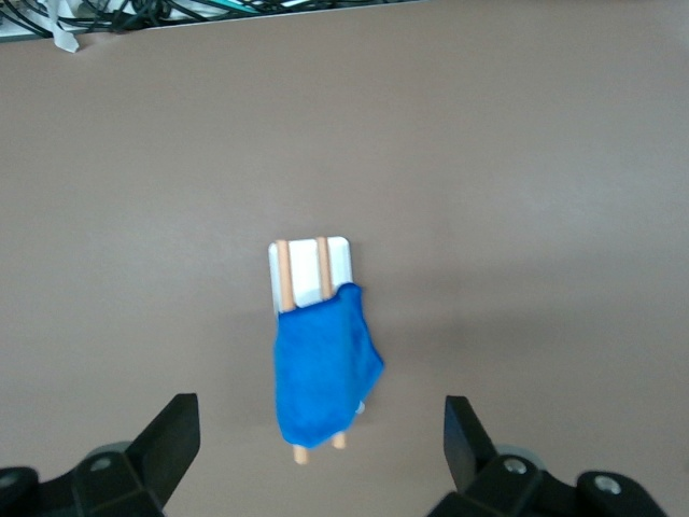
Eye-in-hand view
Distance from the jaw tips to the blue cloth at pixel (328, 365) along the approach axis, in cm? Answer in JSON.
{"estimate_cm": 29.4}

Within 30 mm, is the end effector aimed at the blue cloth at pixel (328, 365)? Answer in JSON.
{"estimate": false}

